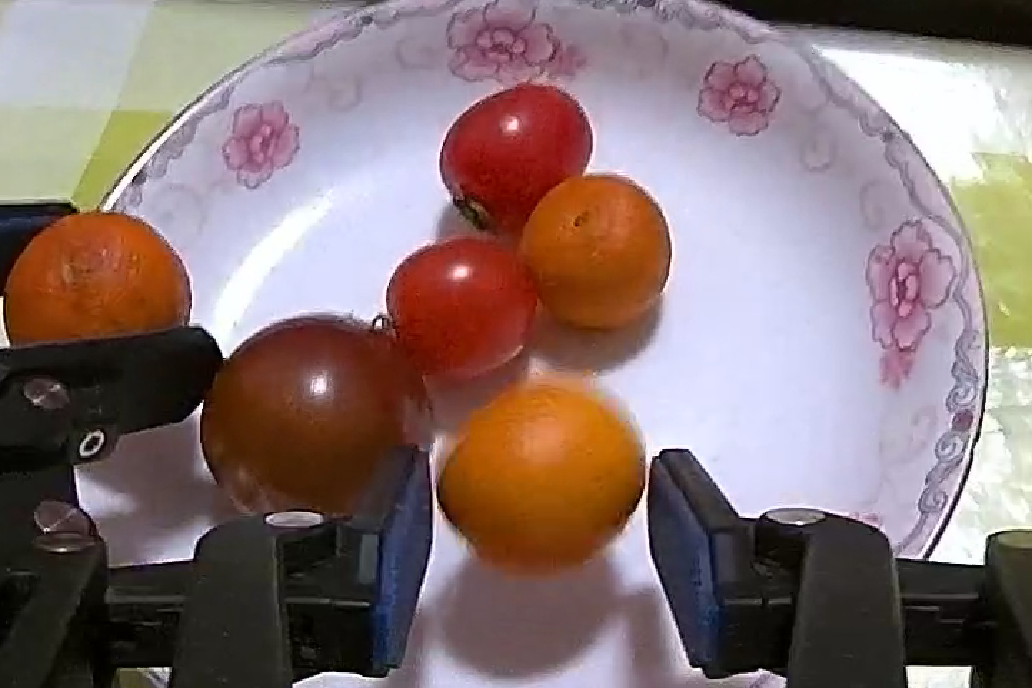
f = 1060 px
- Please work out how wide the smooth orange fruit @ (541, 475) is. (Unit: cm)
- 2.8 cm
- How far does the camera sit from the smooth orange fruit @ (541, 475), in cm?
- 14.0 cm
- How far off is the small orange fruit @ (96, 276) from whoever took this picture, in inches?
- 6.7 in
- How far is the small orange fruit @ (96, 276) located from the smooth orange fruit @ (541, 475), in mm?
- 86 mm
